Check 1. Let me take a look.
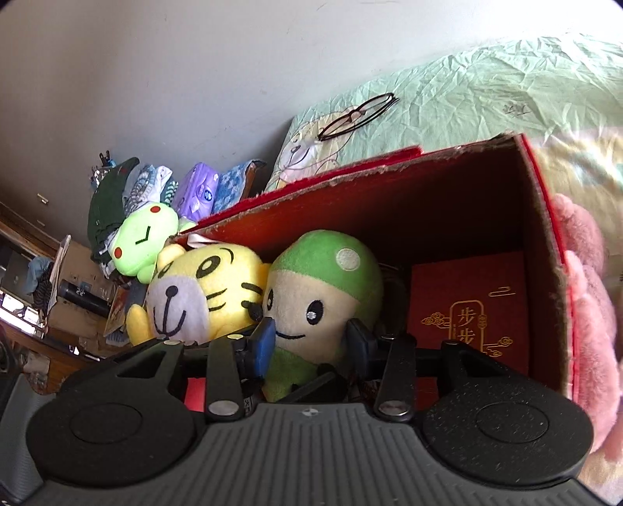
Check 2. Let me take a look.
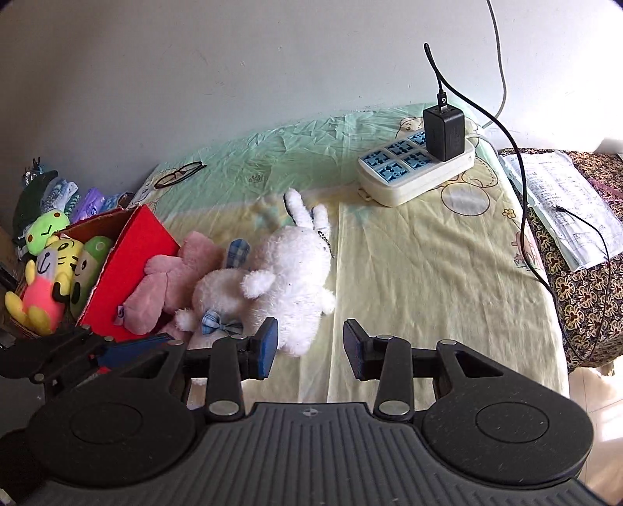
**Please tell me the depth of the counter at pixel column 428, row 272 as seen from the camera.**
Approximately 28.7 cm.

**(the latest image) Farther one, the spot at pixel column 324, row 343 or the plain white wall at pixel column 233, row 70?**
The plain white wall at pixel column 233, row 70.

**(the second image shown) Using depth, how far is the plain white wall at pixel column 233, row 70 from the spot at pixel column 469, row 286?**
Approximately 57.6 cm.

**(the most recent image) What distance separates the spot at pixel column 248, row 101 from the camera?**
Approximately 55.9 cm.

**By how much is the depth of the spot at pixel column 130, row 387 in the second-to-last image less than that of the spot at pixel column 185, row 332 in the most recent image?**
22.0 cm.

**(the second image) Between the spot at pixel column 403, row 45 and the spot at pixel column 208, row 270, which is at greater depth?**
The spot at pixel column 403, row 45.

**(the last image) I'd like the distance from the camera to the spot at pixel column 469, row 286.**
Approximately 26.2 cm.

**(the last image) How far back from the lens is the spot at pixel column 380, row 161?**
Approximately 37.0 cm.

